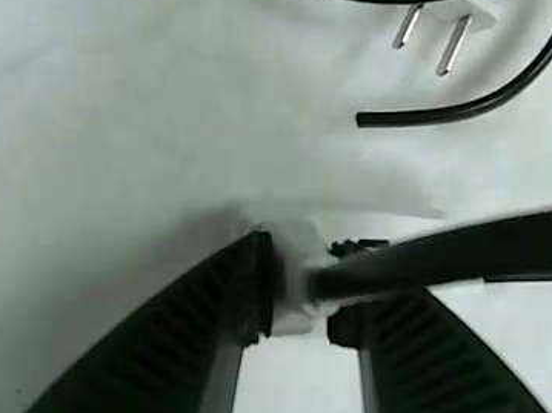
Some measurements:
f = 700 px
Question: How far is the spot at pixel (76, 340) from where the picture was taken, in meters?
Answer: approx. 0.167 meters

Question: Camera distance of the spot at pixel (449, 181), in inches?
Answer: approx. 6.5 inches

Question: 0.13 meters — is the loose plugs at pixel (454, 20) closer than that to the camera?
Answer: no

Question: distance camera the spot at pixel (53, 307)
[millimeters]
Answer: approx. 168 millimeters

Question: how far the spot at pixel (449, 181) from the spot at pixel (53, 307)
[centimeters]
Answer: approx. 9.8 centimeters

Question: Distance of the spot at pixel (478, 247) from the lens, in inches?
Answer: approx. 3.0 inches

